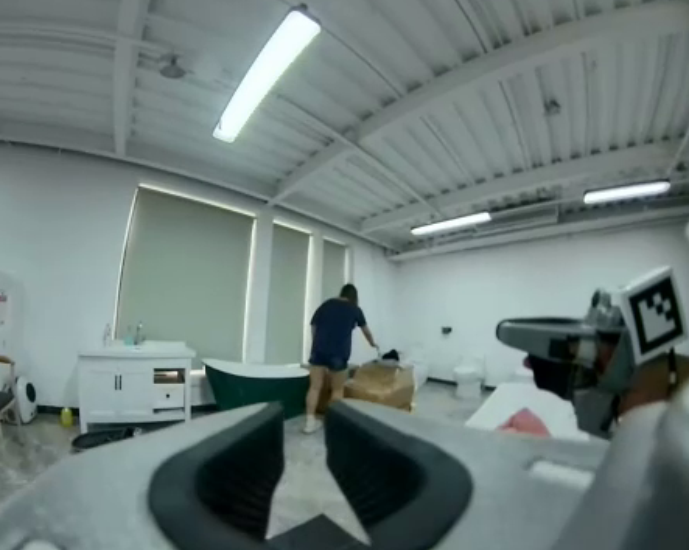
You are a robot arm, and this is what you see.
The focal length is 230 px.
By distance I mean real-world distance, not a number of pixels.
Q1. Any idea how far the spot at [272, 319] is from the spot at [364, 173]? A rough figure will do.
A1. 2.2 m

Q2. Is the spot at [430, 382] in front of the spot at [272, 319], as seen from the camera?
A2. no

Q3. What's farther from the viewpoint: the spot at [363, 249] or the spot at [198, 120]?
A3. the spot at [363, 249]

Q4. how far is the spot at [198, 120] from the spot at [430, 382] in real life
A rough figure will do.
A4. 5.2 m

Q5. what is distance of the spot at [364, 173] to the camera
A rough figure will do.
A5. 2.7 m

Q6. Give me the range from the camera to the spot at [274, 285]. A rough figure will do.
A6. 3.1 m

